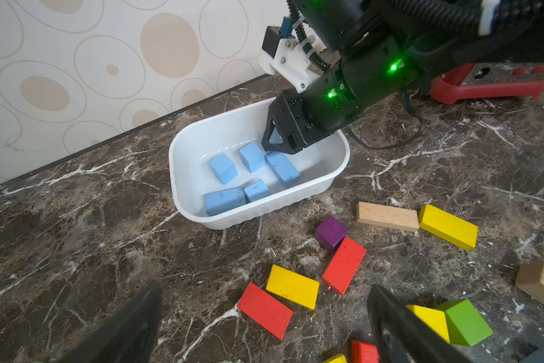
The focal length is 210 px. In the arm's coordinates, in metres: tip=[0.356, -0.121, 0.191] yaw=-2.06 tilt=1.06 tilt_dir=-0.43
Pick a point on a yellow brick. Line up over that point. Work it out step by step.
Yellow brick: pixel (434, 317)
Where the gripper would land: (279, 311)
Offset right in the picture ~ 0.158 m
Offset up in the picture ~ -0.005 m
Picture right, in the arm's axes = (cos(yaw), sin(yaw)) = (cos(-2.06), sin(-2.06)) = (-0.470, -0.883)
Picture up, in the arm's axes = (-sin(yaw), cos(yaw)) = (0.883, -0.470)
Move = offset right * picture right + offset up * picture up = 0.158 * (-0.470, -0.883) + (-0.005) * (0.883, -0.470) = (-0.079, -0.137) m
Goal = tip + move = (0.356, -0.121) + (-0.079, -0.137) = (0.277, -0.258) m
Distance to move = sqrt((-0.079)**2 + (-0.137)**2) = 0.158 m
Lined up before the move (within 0.02 m)? 0.158 >= 0.02, so no
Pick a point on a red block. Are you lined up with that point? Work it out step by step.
Red block: pixel (258, 304)
Where the gripper would land: (279, 311)
Offset right in the picture ~ -0.025 m
Offset up in the picture ~ 0.007 m
Picture right, in the arm's axes = (cos(yaw), sin(yaw)) = (cos(-2.06), sin(-2.06)) = (-0.470, -0.883)
Picture up, in the arm's axes = (-sin(yaw), cos(yaw)) = (0.883, -0.470)
Move = offset right * picture right + offset up * picture up = -0.025 * (-0.470, -0.883) + 0.007 * (0.883, -0.470) = (0.018, 0.019) m
Goal = tip + move = (0.356, -0.121) + (0.018, 0.019) = (0.374, -0.102) m
Distance to move = sqrt(0.018**2 + 0.019**2) = 0.026 m
Lined up (within 0.02 m)? 0.026 >= 0.02, so no
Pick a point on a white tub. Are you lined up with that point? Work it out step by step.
White tub: pixel (223, 133)
Where the gripper would land: (279, 311)
Offset right in the picture ~ -0.084 m
Offset up in the picture ~ 0.239 m
Picture right, in the arm's axes = (cos(yaw), sin(yaw)) = (cos(-2.06), sin(-2.06)) = (-0.470, -0.883)
Picture up, in the arm's axes = (-sin(yaw), cos(yaw)) = (0.883, -0.470)
Move = offset right * picture right + offset up * picture up = -0.084 * (-0.470, -0.883) + 0.239 * (0.883, -0.470) = (0.251, -0.038) m
Goal = tip + move = (0.356, -0.121) + (0.251, -0.038) = (0.607, -0.159) m
Distance to move = sqrt(0.251**2 + (-0.038)**2) = 0.254 m
Lined up (within 0.02 m)? 0.254 >= 0.02, so no
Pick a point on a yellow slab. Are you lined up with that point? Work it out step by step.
Yellow slab: pixel (442, 223)
Where the gripper would land: (279, 311)
Offset right in the picture ~ 0.216 m
Offset up in the picture ~ 0.091 m
Picture right, in the arm's axes = (cos(yaw), sin(yaw)) = (cos(-2.06), sin(-2.06)) = (-0.470, -0.883)
Picture up, in the arm's axes = (-sin(yaw), cos(yaw)) = (0.883, -0.470)
Move = offset right * picture right + offset up * picture up = 0.216 * (-0.470, -0.883) + 0.091 * (0.883, -0.470) = (-0.021, -0.233) m
Goal = tip + move = (0.356, -0.121) + (-0.021, -0.233) = (0.335, -0.354) m
Distance to move = sqrt((-0.021)**2 + (-0.233)**2) = 0.234 m
Lined up (within 0.02 m)? 0.234 >= 0.02, so no
